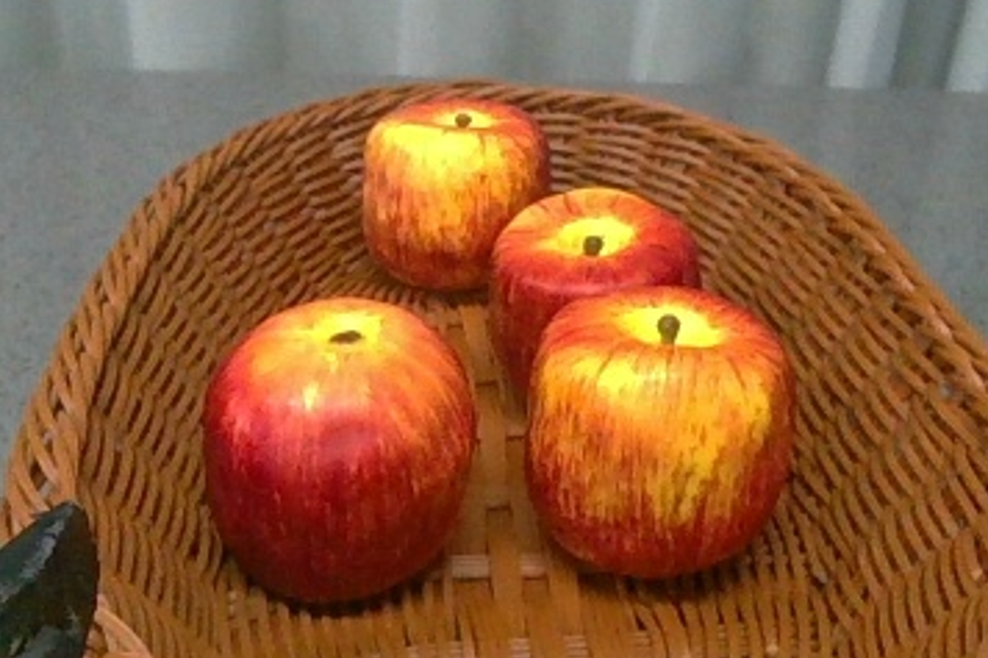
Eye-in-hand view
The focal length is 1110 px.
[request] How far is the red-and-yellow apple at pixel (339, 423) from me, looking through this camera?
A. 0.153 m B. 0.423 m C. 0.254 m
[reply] C
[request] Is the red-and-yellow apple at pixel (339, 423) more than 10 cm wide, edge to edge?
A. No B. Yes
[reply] A
